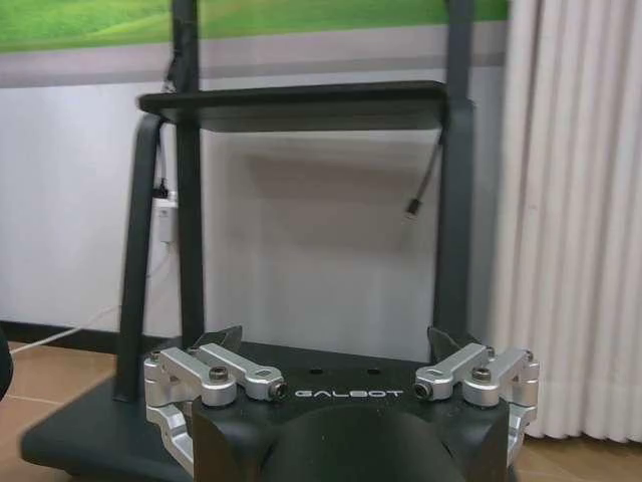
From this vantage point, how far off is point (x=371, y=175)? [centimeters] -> Its depth is about 84.5 cm.
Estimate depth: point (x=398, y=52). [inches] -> Somewhere near 31.4 in.
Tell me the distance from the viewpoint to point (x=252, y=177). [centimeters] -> Estimated at 90.1 cm.
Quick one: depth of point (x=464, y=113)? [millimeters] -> Looks like 573 mm.
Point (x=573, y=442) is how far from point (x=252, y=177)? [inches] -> roughly 32.7 in
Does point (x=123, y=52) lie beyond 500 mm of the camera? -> yep
